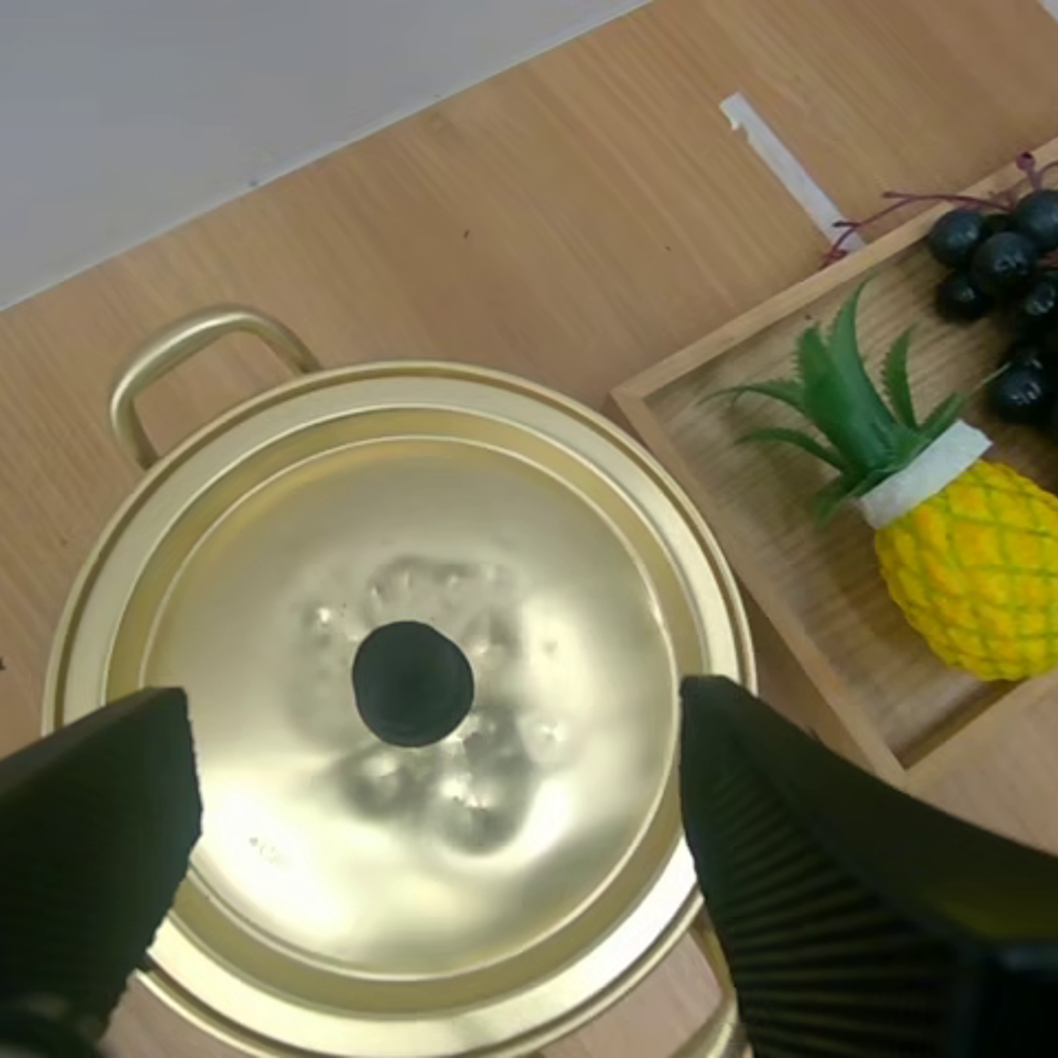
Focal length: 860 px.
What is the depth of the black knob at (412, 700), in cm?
19.4
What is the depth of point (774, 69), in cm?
36.4
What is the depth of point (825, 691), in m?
0.269
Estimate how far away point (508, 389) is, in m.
0.231
